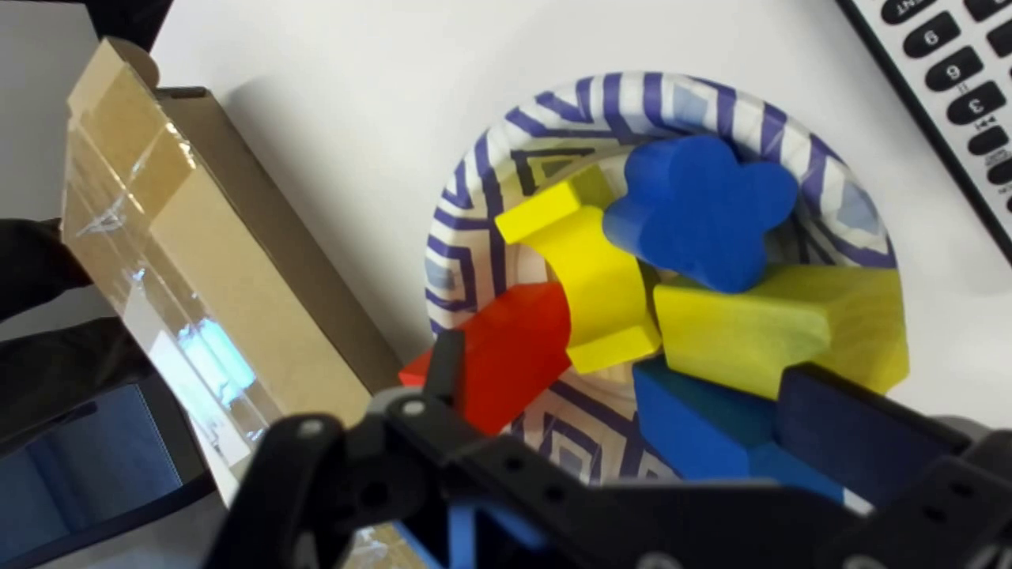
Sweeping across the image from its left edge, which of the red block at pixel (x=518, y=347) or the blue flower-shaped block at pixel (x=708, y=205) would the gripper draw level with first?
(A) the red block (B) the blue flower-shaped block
(A)
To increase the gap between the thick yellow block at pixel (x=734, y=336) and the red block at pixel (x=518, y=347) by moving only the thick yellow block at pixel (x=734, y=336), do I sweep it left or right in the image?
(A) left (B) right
(B)
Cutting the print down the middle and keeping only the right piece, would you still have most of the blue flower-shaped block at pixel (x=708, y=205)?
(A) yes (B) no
(A)
